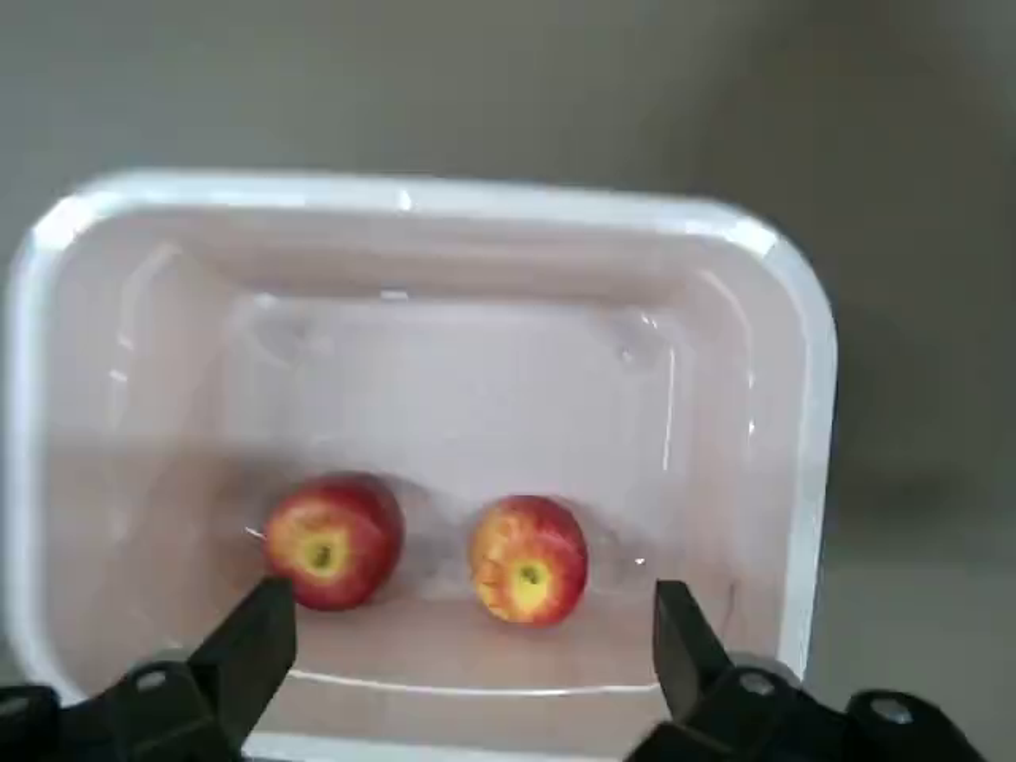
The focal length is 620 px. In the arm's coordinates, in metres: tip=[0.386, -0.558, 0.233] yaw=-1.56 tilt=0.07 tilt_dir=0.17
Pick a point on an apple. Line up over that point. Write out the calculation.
Apple: pixel (527, 548)
Spot straight below the gripper: (508, 450)
Error right in the picture ≈ 0.013 m
Error up in the picture ≈ -0.042 m
Picture right, in the arm's axes = (cos(yaw), sin(yaw)) = (cos(-1.56), sin(-1.56)) = (0.011, -1.000)
Picture up, in the arm's axes = (-sin(yaw), cos(yaw)) = (1.000, 0.011)
Move = error right × picture right + error up × picture up = 0.013 × (0.011, -1.000) + (-0.042) × (1.000, 0.011) = (-0.042, -0.013) m
Target = tip + move = (0.386, -0.558) + (-0.042, -0.013) = (0.344, -0.571) m
Length of the move = √((-0.042)² + (-0.013)²) = 0.044 m
Lined up already (within 0.02 m)? 0.044 ≥ 0.02, so no
